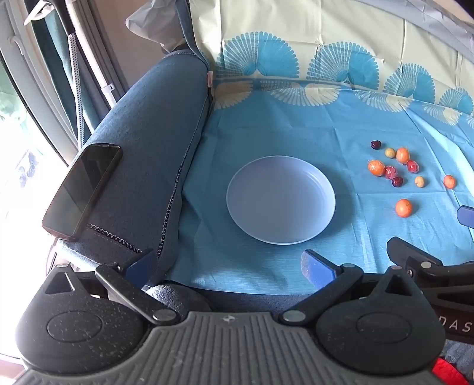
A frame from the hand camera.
Q: If the left and right halves of the photo were swapped, would the black phone end up in the left half?
A: No.
Q: For the shortest reach from an image edge to the black phone, should the arm enter from the right or left edge?
A: Left.
